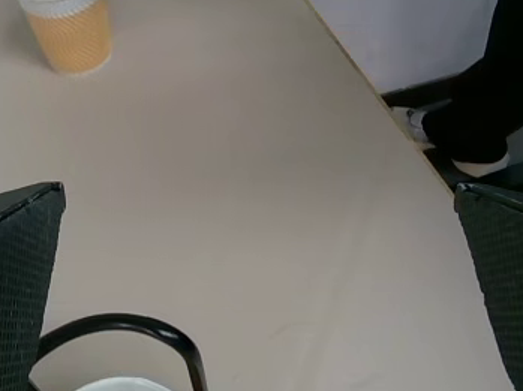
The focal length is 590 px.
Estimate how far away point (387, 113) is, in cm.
40.6
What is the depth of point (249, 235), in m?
0.35
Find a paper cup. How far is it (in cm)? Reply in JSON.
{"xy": [66, 11], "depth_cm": 40.7}
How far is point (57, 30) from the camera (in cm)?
41.9
